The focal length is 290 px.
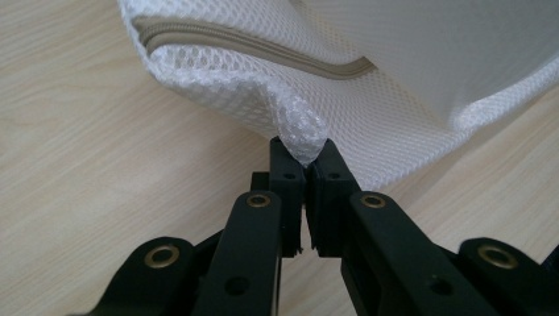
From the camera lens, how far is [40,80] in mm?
182

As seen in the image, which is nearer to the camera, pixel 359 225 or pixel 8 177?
pixel 359 225

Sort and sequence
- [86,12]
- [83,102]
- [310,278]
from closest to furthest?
[310,278] < [83,102] < [86,12]

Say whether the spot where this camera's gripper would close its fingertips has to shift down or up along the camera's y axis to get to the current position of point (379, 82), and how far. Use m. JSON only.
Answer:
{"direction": "up", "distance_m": 0.051}

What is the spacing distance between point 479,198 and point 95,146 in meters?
0.229

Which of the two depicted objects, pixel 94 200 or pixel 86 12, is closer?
pixel 94 200

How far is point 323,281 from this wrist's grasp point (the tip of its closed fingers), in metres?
0.074

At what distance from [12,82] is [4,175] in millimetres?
63

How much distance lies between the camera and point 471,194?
0.551ft

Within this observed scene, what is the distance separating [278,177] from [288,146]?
17 millimetres

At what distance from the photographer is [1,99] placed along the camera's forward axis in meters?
0.177

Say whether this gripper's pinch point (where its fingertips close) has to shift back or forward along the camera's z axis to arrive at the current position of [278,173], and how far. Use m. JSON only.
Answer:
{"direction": "back", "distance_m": 0.023}

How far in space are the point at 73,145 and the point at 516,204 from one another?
265 mm

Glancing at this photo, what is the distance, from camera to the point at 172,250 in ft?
0.208

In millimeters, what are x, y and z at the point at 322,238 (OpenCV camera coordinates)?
(13, 25, 87)

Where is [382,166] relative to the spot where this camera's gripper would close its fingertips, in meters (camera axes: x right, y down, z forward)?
(0.050, 0.003, 0.053)

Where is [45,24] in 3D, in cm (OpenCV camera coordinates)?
(-16.3, -9.3, 19.8)

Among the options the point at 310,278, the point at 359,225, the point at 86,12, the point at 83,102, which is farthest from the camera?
the point at 86,12

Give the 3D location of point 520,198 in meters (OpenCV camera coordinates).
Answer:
(0.143, 0.024, 0.168)

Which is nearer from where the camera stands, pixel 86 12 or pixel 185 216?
pixel 185 216

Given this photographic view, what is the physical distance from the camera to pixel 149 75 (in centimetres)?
18.8

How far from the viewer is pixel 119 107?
0.179 meters

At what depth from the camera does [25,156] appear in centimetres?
16.6

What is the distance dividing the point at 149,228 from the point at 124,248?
0.051 feet

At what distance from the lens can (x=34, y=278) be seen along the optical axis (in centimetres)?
14.4

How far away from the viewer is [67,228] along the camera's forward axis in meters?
0.153
